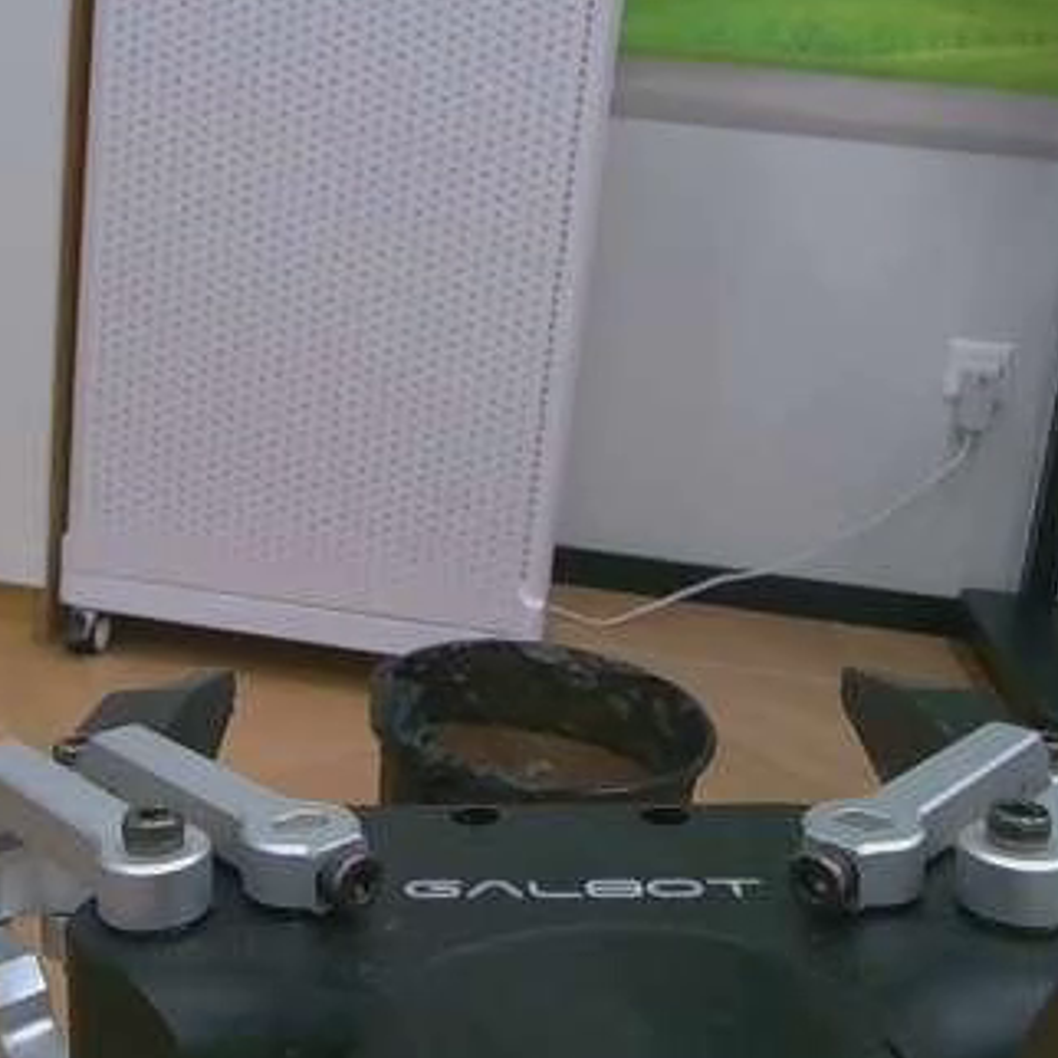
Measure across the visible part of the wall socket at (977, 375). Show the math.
Real size ≈ 13.4 cm
Edges: (971, 433), (982, 338)
Size in the image = sqrt((982 - 971)^2 + (433 - 338)^2) = 96 px
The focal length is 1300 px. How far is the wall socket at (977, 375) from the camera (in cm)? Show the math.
Distance = focal length * real size / size in the image = 1300 * 13.4 / 96 = 181.5 cm
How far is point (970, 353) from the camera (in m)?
1.810
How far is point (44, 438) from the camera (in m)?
1.467
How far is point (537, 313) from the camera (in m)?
1.381
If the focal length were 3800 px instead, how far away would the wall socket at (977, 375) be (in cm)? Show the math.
Distance = focal length * real size / size in the image = 3800 * 13.4 / 96 = 530.4 cm
